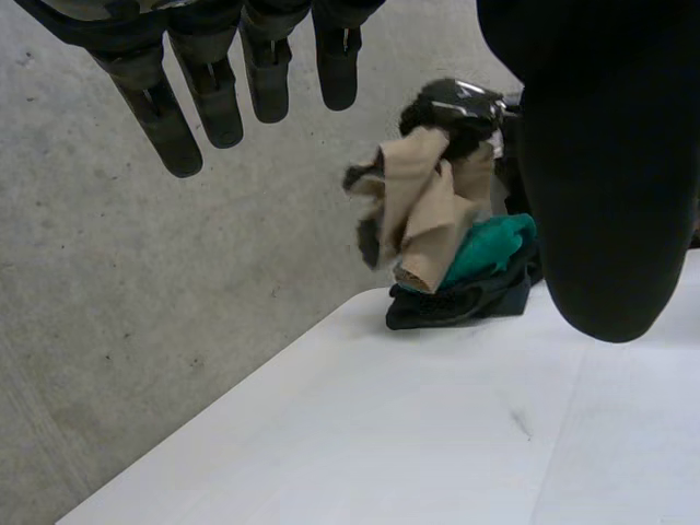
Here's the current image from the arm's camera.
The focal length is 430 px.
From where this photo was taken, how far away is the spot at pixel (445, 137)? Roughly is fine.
about 23 inches
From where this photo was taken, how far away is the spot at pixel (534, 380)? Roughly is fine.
about 18 inches
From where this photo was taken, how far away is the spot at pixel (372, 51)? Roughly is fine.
about 48 inches
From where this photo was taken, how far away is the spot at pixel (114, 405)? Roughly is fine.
about 24 inches
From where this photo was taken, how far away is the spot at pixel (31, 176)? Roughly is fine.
about 22 inches
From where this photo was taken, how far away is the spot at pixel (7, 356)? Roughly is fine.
about 21 inches
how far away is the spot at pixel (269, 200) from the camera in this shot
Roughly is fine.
about 34 inches
